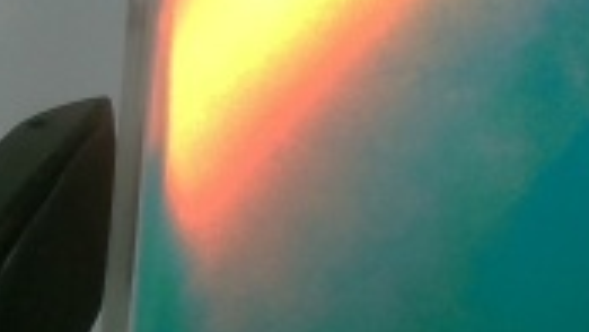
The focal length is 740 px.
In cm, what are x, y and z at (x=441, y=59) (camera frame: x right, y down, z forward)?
(1.7, -1.3, 8.6)

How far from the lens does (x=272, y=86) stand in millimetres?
88

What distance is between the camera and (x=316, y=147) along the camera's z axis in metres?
0.09

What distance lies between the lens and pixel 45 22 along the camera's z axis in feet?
0.53

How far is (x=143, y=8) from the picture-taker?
91 millimetres

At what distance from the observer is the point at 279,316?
0.08m

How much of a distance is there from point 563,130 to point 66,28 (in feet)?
0.38

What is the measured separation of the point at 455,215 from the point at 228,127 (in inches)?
1.11

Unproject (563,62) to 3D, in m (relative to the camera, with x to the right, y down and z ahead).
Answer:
(0.031, -0.012, 0.084)

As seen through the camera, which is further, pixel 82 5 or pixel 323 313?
pixel 82 5

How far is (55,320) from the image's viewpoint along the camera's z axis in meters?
0.08

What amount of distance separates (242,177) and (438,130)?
24 millimetres

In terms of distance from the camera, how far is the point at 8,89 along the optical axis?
0.16m

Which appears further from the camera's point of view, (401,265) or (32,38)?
(32,38)

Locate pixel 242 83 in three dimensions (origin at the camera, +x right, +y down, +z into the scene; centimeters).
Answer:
(-0.6, -1.0, 8.8)

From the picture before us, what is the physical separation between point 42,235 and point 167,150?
0.059 feet

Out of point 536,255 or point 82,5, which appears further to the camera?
point 82,5

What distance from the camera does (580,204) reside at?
0.275 feet

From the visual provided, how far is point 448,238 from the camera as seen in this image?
8.5 cm
